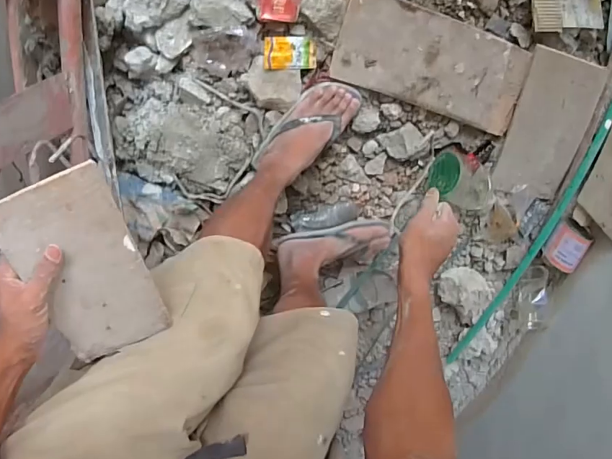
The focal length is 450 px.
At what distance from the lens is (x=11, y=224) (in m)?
0.336

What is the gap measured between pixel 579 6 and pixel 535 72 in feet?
0.561

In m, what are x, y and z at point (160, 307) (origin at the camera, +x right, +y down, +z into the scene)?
(-0.163, 0.091, 0.485)

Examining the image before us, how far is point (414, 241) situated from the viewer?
559mm

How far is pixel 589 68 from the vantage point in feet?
2.192

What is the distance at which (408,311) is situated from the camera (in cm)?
52.5

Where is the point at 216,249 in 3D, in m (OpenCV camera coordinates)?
(-0.116, 0.026, 0.572)

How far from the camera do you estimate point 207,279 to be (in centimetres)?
53.9

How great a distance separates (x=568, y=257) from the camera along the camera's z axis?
85.0 cm

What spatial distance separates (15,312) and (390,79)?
2.308 ft

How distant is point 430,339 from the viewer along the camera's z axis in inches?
19.07

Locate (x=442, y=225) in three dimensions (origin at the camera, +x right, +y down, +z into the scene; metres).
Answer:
(0.181, -0.003, 0.568)

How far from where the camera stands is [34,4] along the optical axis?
65.6 cm

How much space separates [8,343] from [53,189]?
16.5 cm

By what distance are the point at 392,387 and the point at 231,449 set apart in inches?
7.54

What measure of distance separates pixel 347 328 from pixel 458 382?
77.3 cm

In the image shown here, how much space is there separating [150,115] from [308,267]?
453 mm

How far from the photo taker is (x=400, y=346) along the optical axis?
1.583 ft
